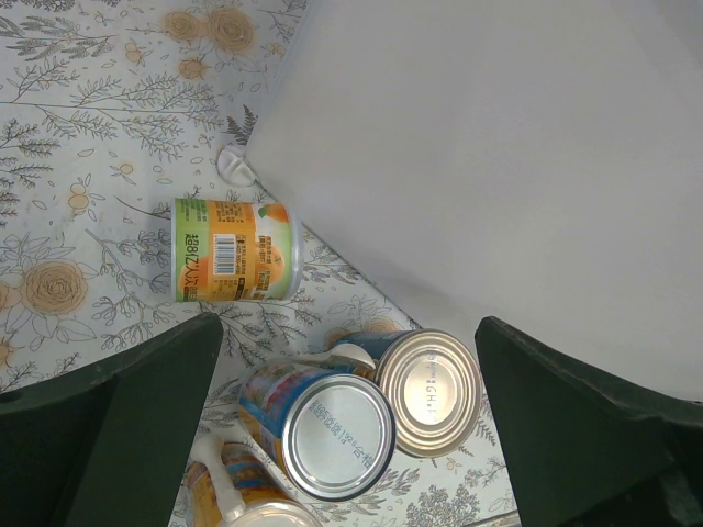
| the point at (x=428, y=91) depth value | 18.6cm |
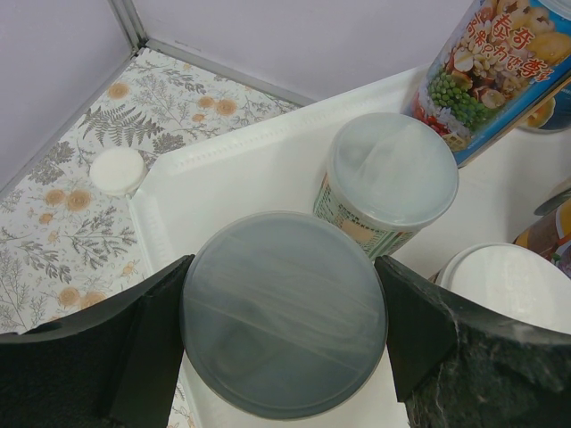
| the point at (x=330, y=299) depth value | 12.7cm |
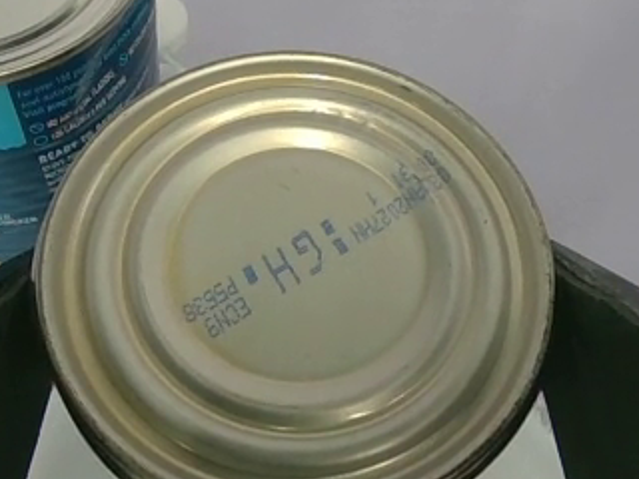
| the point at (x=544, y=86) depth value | 43.3cm |
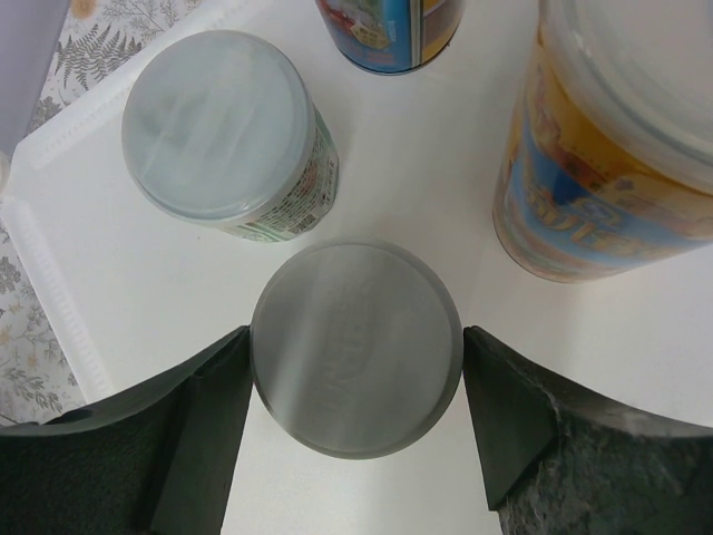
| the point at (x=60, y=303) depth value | 22.3cm |
